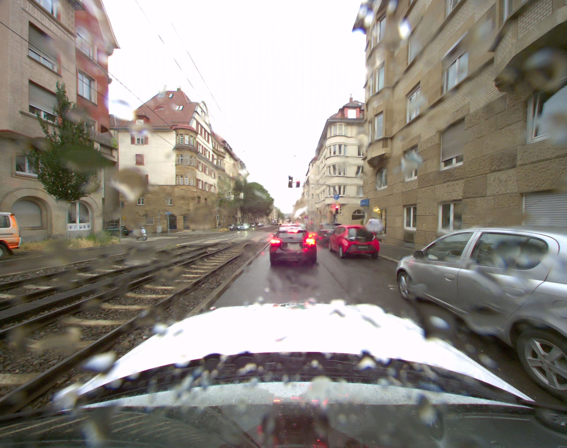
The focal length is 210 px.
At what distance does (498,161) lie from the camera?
6880 millimetres

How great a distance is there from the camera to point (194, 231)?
3530 cm

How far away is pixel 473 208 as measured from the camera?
7.78 m

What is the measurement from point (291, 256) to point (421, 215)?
756cm

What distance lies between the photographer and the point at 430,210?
10162mm

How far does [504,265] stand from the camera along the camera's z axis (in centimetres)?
234

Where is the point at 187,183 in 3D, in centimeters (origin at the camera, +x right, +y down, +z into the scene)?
(-1619, -627, 3434)

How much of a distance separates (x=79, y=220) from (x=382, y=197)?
2359 centimetres

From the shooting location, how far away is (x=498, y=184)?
22.5 ft

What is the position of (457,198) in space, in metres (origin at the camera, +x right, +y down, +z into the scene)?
(6.84, -0.96, 8.50)

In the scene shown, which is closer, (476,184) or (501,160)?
(501,160)

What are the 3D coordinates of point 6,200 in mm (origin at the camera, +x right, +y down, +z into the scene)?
(-16055, -1260, 12099)

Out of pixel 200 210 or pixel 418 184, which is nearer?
pixel 418 184

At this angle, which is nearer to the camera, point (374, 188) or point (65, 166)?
point (65, 166)

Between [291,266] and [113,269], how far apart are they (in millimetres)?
6494

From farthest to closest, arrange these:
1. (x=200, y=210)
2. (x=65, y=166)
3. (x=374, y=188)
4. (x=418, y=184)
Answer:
(x=200, y=210)
(x=374, y=188)
(x=65, y=166)
(x=418, y=184)

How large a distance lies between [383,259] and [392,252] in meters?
1.79

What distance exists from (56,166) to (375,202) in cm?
2022

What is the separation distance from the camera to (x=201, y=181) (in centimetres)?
3932

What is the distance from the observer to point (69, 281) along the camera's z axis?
599 cm

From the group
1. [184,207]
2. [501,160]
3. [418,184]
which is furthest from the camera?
[184,207]

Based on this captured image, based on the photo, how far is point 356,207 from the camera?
3424 centimetres

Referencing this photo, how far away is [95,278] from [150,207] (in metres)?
33.6
